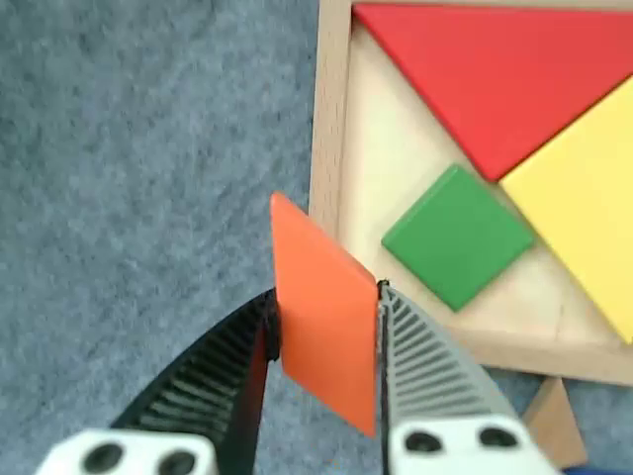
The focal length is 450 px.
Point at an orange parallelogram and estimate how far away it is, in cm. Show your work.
Position in the image: (322, 335)
Edge pixels: (279, 317), (376, 311)
Size in pixels = sqrt((376 - 279)^2 + (317 - 311)^2) = 97 px
Actual size: about 2.7 cm
Depth = focal length * actual size / size in pixels = 450 * 2.7 / 97 = 12.5 cm
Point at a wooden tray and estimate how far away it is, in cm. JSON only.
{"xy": [332, 119], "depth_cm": 14.6}
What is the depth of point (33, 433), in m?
0.210
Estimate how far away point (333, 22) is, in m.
0.137
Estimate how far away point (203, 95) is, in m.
0.158
